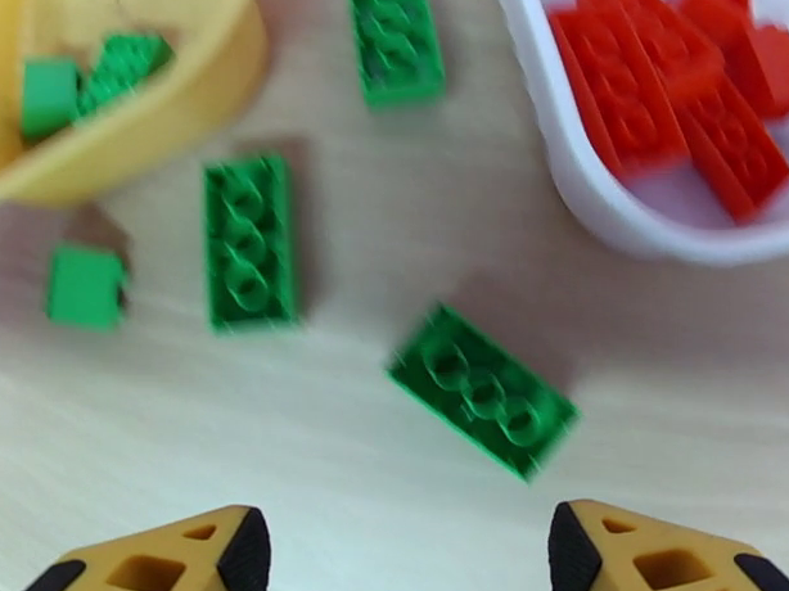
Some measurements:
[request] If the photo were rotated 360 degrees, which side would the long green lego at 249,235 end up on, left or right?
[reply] left
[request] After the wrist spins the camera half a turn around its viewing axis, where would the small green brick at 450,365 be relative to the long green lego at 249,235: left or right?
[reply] left
